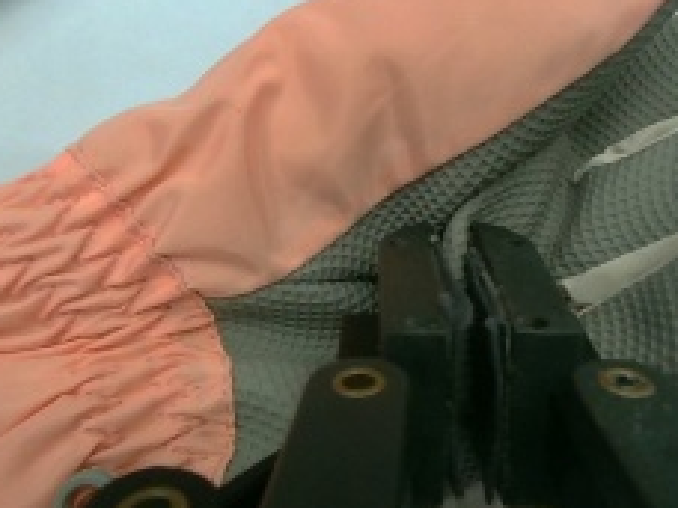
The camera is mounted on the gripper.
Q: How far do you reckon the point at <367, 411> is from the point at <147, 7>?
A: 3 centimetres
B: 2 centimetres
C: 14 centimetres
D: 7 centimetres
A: C
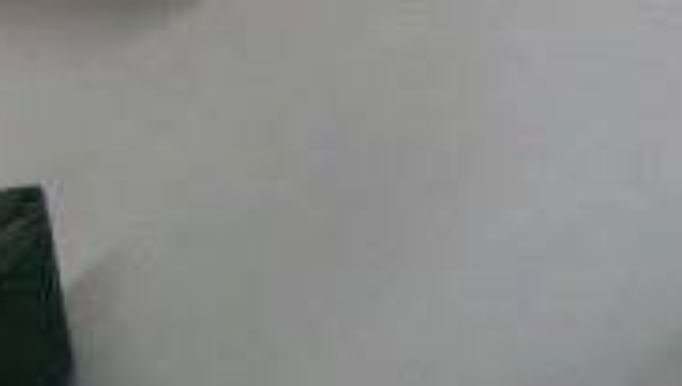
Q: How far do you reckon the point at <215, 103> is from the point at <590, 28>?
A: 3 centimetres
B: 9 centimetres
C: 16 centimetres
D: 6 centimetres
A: D
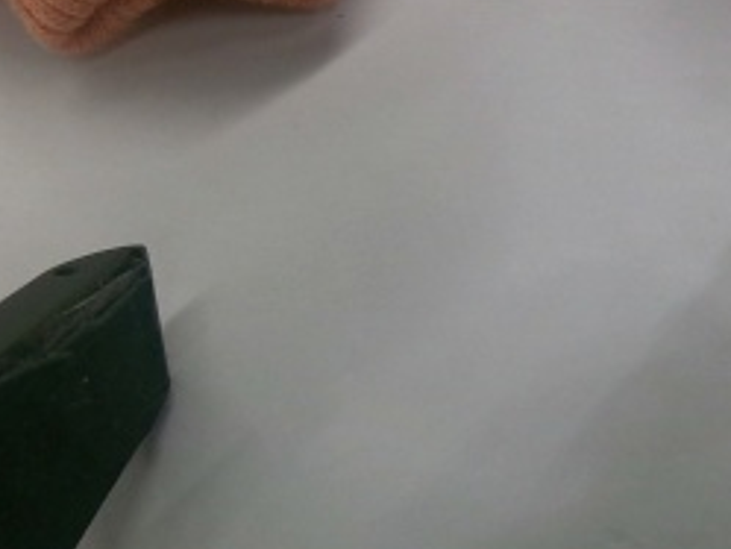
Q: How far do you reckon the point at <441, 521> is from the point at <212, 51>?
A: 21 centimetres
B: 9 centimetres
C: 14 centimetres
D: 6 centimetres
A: B
